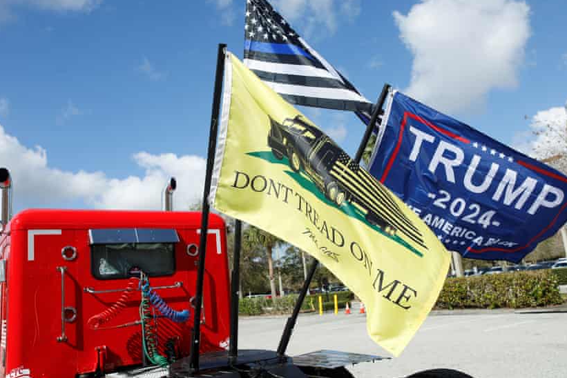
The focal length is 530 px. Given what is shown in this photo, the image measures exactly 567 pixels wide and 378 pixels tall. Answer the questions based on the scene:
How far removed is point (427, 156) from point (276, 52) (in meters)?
1.42

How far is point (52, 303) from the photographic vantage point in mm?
4259

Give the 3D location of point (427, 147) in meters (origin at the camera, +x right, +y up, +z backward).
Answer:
(1.07, 0.31, -3.91)

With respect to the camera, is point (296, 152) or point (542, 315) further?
point (542, 315)

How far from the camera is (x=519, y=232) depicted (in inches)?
157

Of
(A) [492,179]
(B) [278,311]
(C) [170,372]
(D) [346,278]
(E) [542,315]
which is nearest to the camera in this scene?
(D) [346,278]

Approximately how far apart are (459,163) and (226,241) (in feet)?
7.92

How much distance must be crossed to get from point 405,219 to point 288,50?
73.0 inches

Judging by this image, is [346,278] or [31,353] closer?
[346,278]

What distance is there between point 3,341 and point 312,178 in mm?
3322

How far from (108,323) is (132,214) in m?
0.96

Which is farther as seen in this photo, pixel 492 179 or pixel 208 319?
pixel 208 319

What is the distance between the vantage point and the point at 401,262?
106 inches

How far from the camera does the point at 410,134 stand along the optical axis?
3.91 m

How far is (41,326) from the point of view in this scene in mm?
4202

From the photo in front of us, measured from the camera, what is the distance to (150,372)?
12.9 feet

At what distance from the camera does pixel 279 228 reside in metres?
2.60

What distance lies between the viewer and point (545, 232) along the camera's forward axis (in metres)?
4.01

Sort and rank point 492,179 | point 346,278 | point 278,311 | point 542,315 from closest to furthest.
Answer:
point 346,278, point 492,179, point 542,315, point 278,311

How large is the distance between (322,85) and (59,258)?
101 inches

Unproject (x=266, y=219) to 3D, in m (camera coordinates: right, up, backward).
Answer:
(-0.09, -0.15, -2.63)

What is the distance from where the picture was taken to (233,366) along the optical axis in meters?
3.08

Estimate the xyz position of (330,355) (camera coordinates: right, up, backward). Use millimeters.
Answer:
(327, -1160, -3658)
